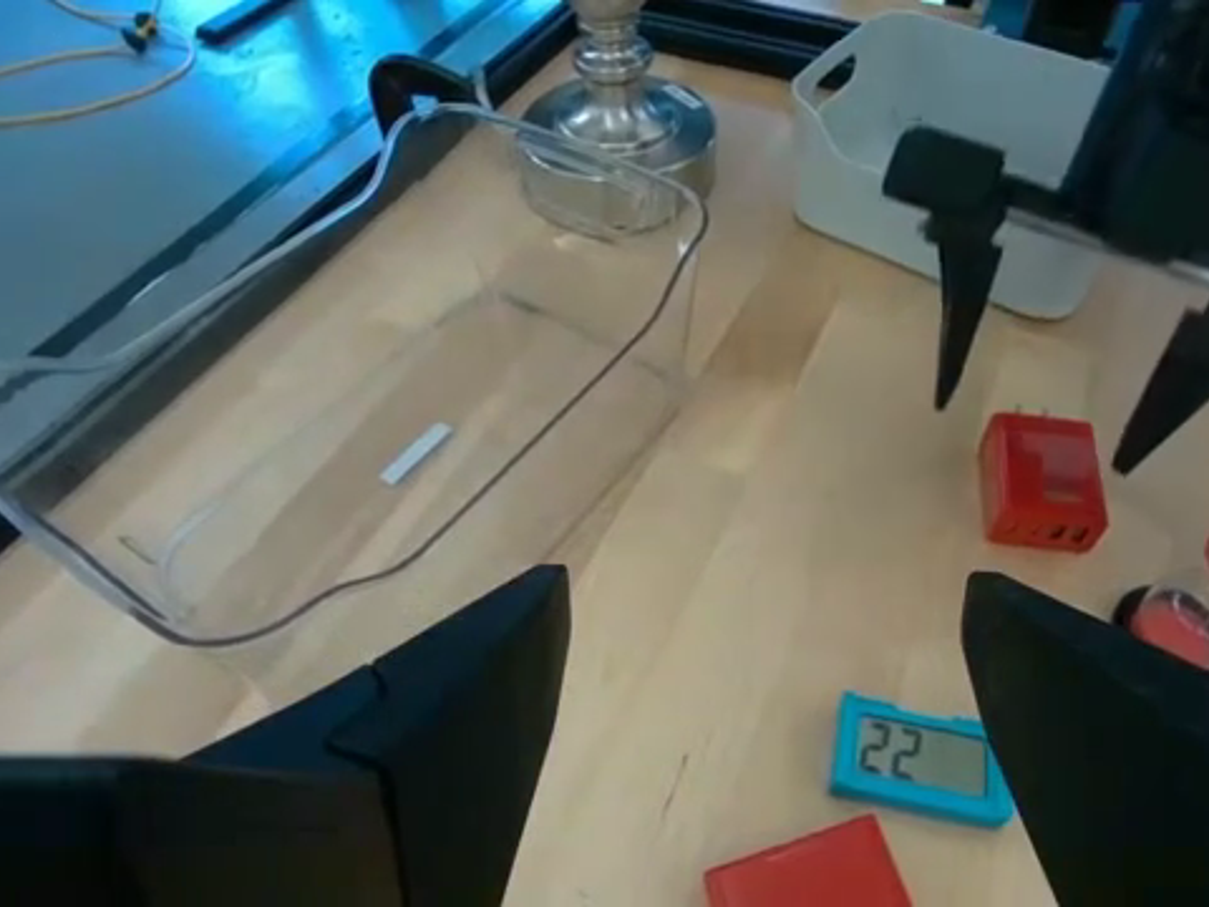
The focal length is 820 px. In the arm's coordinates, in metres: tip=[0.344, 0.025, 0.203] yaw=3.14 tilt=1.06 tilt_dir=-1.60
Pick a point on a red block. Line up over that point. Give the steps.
Red block: pixel (807, 867)
Going straight down, the gripper lands: below the picture
Error right in the picture ≈ 0.036 m
Error up in the picture ≈ 0.016 m
Picture right, in the arm's axes = (cos(yaw), sin(yaw)) = (cos(3.14), sin(3.14)) = (-1.000, 0.002)
Picture up, in the arm's axes = (-sin(yaw), cos(yaw)) = (-0.002, -1.000)
Move = error right * picture right + error up * picture up = 0.036 * (-1.000, 0.002) + 0.016 * (-0.002, -1.000) = (-0.036, -0.016) m
New position = tip + move = (0.344, 0.025) + (-0.036, -0.016) = (0.308, 0.009) m
Length of the move = sqrt((-0.036)^2 + (-0.016)^2) = 0.039 m
Already lined up (within 0.02 m)? 0.039 >= 0.02, so no
